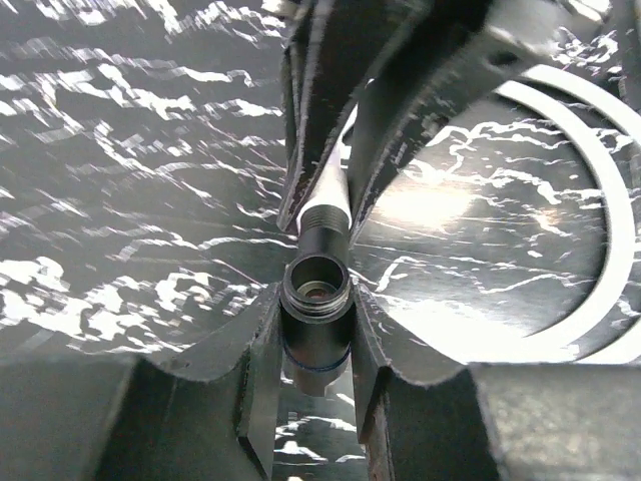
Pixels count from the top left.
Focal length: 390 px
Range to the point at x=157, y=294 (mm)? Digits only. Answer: 320
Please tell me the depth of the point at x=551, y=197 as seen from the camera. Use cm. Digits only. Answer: 33.9
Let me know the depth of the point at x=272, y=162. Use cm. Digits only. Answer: 36.0
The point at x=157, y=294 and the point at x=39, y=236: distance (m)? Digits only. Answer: 0.126
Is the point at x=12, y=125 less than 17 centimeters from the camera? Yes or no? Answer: No
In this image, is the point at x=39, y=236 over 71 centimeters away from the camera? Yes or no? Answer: No
